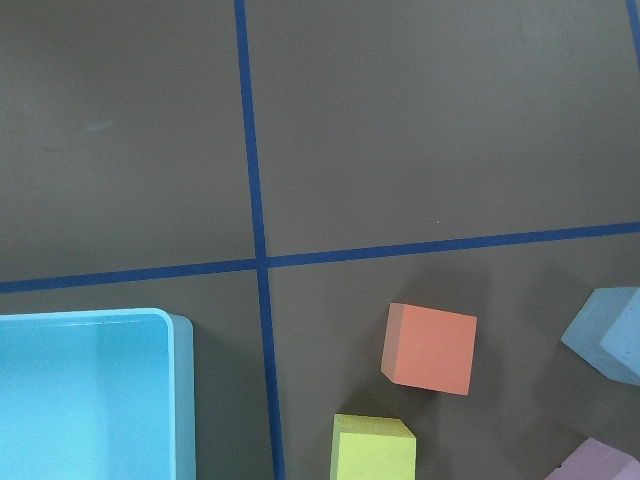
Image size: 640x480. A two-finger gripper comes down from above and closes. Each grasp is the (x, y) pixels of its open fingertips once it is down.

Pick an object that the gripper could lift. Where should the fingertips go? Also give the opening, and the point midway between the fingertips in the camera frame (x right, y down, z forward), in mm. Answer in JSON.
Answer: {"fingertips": [[415, 392], [432, 298]], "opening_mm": 82, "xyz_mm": [90, 89, 401]}

